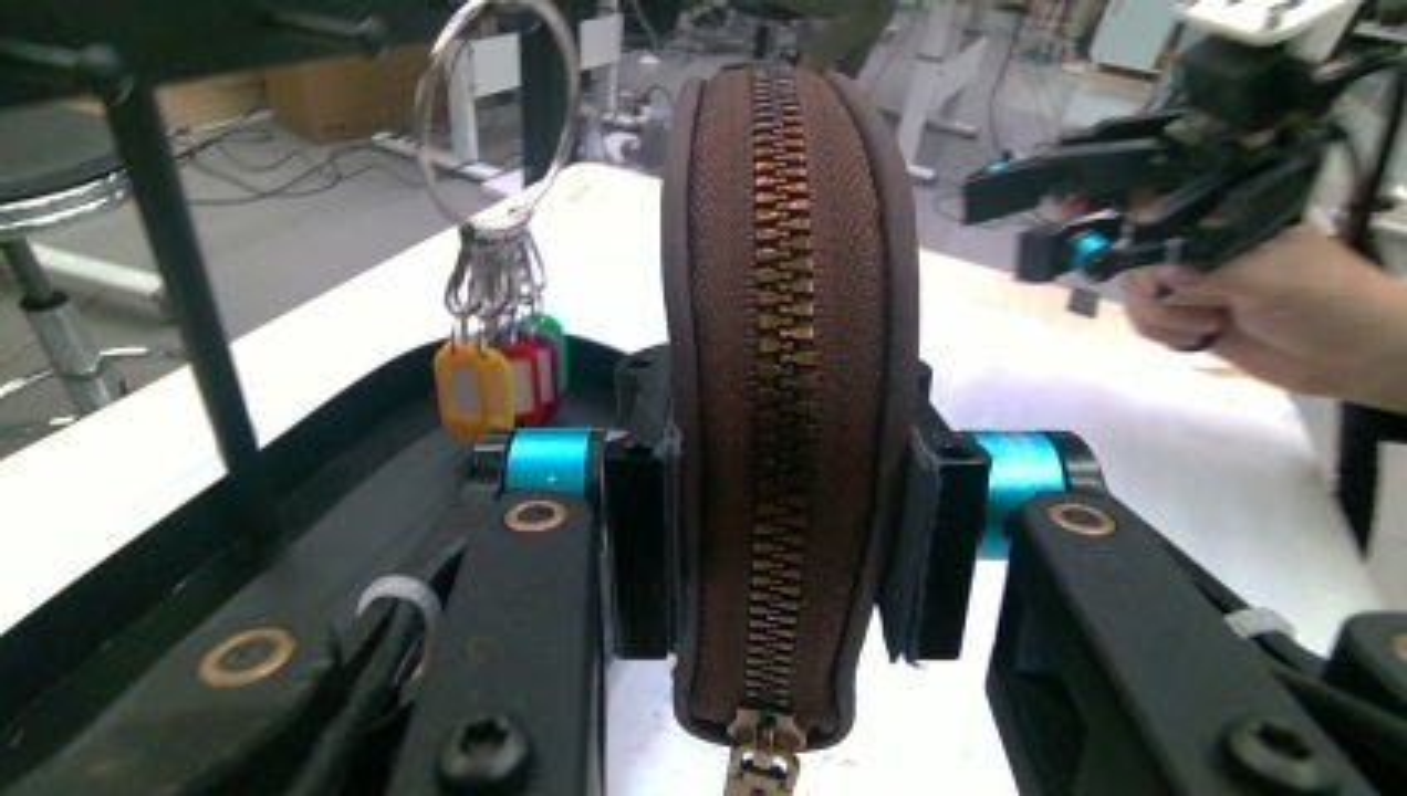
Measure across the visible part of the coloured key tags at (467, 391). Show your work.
Actual size ≈ 3.1 cm
Edges: (436, 391), (512, 391)
Apparent size = 512 − 436 = 76 px
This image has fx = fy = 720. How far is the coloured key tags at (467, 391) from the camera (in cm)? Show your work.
Distance = focal length × actual size ÷ apparent size = 720 × 3.1 ÷ 76 = 29.4 cm
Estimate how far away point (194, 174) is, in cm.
198.0
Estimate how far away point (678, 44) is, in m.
3.53
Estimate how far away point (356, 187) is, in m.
2.04
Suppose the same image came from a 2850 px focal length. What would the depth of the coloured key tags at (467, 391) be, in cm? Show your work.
Distance = focal length × actual size ÷ apparent size = 2850 × 3.1 ÷ 76 = 116.2 cm
